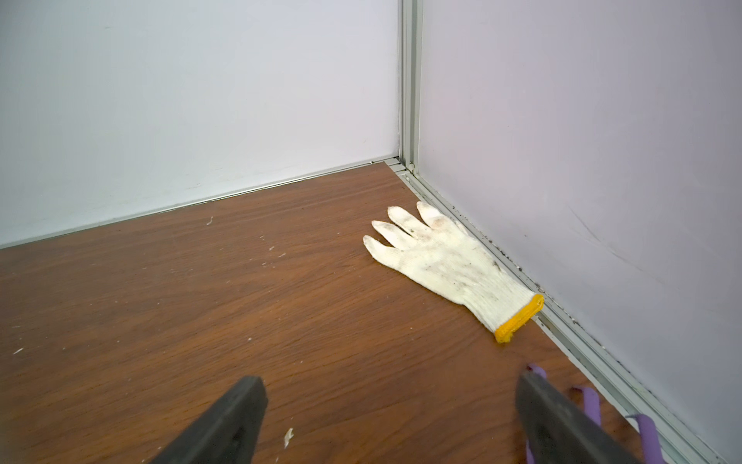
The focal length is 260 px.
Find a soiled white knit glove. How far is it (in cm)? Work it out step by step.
Pixel: (445, 261)
Edge pixels: (390, 223), (531, 317)
Apparent size = sqrt((531 - 390)**2 + (317 - 223)**2) = 169 px
Real size ~ 19.4 cm
Depth = focal length * real size / apparent size = 260 * 19.4 / 169 = 29.8 cm
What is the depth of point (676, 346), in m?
0.227
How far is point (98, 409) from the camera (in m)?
0.208
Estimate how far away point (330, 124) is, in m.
0.471
